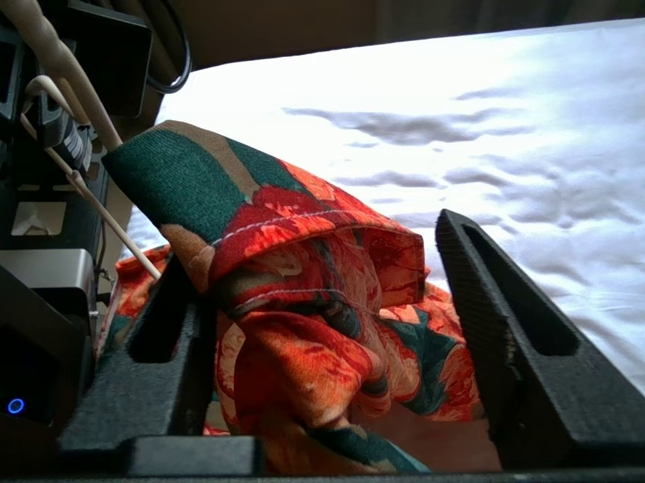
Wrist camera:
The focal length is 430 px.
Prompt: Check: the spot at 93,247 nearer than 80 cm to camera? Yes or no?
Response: Yes.

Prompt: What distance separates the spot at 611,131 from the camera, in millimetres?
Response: Approx. 566 mm.

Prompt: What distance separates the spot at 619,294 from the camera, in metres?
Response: Approx. 0.474 m.

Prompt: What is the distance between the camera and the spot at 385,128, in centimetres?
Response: Approx. 59.2 cm.

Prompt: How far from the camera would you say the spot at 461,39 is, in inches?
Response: Approx. 25.7 in.

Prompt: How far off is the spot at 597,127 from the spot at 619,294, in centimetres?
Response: Approx. 22.6 cm.

